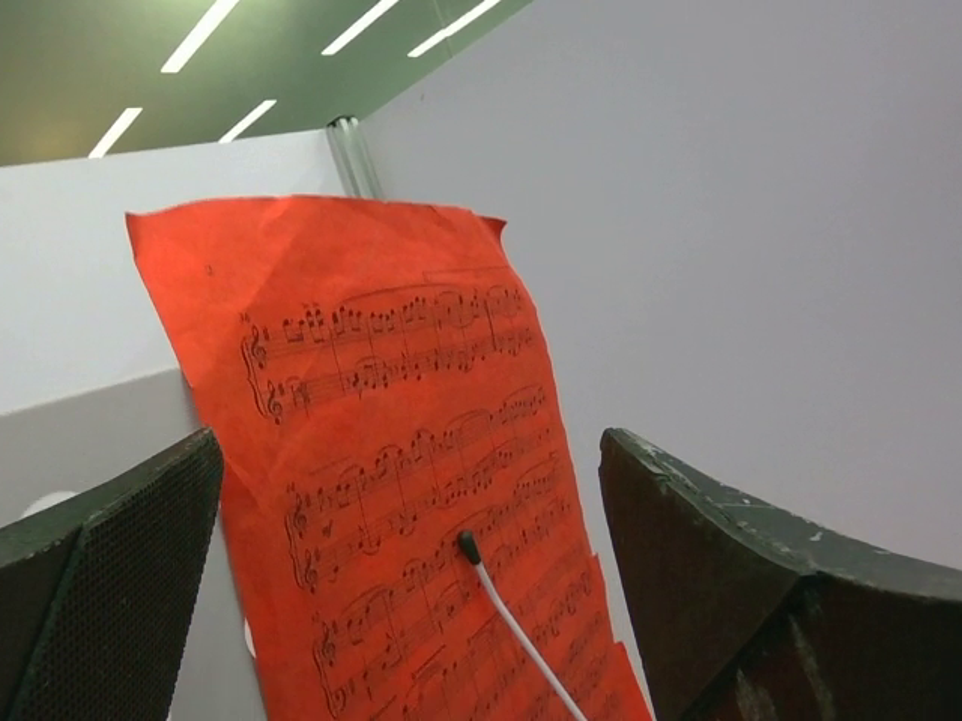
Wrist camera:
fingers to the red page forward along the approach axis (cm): 7
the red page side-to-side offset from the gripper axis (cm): 2 to the left
